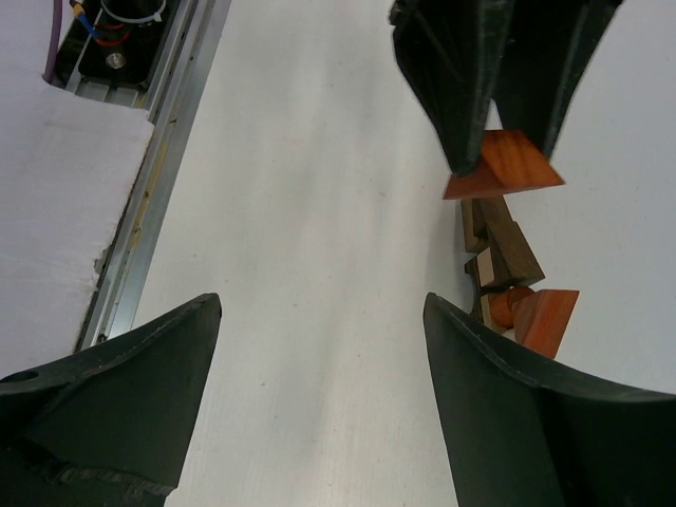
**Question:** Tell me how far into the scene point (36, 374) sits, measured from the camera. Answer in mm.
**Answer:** 77

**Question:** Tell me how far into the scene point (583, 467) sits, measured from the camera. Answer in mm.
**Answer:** 58

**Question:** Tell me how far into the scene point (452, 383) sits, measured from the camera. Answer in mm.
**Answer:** 115

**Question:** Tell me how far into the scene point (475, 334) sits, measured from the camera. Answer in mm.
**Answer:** 104

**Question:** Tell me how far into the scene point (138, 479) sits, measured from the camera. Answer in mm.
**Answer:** 92

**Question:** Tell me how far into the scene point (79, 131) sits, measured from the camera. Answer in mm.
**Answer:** 403

